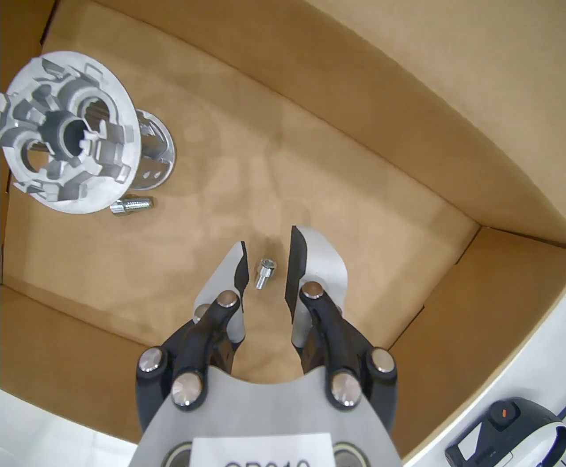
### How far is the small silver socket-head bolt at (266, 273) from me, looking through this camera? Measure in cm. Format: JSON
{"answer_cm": 14.1}

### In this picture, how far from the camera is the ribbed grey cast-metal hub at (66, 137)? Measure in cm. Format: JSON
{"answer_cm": 7.4}

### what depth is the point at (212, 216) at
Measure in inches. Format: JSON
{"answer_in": 5.5}

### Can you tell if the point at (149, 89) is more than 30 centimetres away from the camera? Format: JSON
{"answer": false}

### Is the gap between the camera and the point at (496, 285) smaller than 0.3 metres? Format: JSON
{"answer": true}

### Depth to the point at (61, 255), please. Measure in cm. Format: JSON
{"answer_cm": 14.1}

